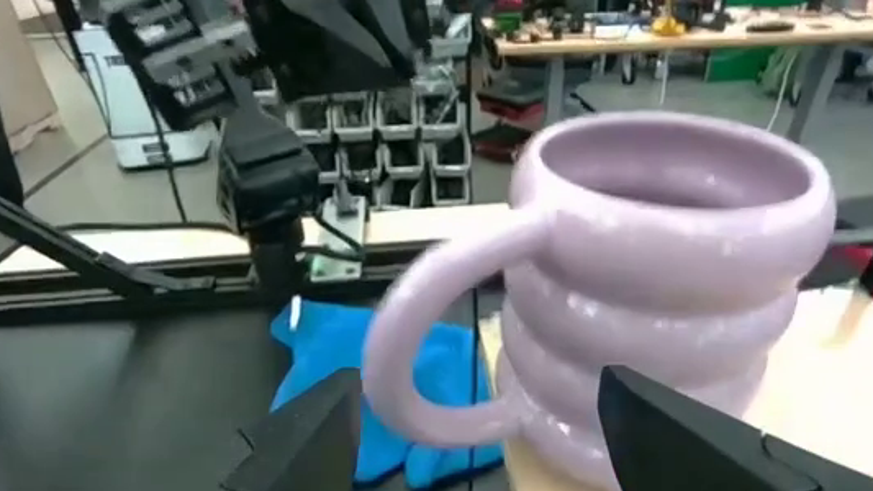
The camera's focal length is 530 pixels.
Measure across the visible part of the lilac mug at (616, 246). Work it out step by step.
Real span ≈ 11.4 cm
Endpoints: (524, 436), (681, 115)
Span in pixels = √((681 − 524)² + (436 − 115)²) = 357 px
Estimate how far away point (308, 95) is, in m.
0.236
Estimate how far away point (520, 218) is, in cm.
12.5
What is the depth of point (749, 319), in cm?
12.7
